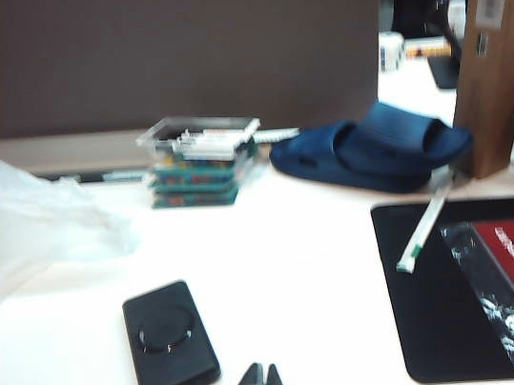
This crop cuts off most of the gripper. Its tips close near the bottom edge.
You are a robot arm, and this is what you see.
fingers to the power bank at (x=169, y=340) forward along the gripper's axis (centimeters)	22.0
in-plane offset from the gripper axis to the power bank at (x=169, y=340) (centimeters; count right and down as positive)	(-12.3, 24.9)
